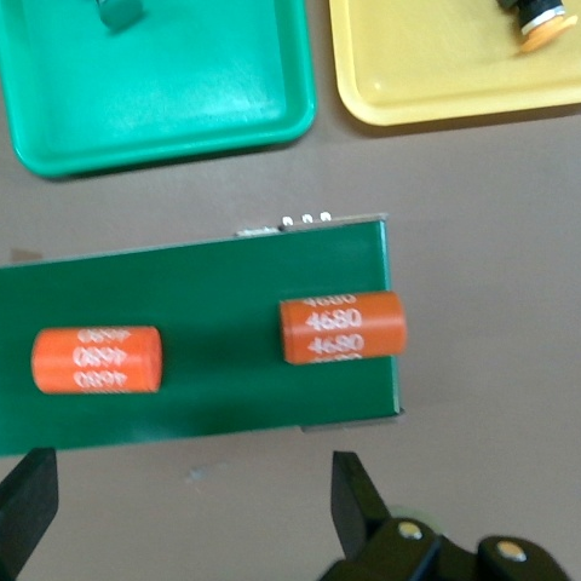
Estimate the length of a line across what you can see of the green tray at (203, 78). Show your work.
Physical span: about 25.3 cm
Edges: (3, 88), (312, 88)
Span in the image = 312 - 3 = 309 px
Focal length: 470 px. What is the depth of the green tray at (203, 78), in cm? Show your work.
Depth = focal length * physical span / span in the image = 470 * 25.3 / 309 = 38.5 cm
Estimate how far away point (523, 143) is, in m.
0.40
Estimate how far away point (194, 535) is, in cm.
44.8
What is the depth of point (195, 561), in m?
0.45
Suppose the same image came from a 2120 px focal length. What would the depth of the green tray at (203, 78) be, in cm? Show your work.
Depth = focal length * physical span / span in the image = 2120 * 25.3 / 309 = 173.6 cm
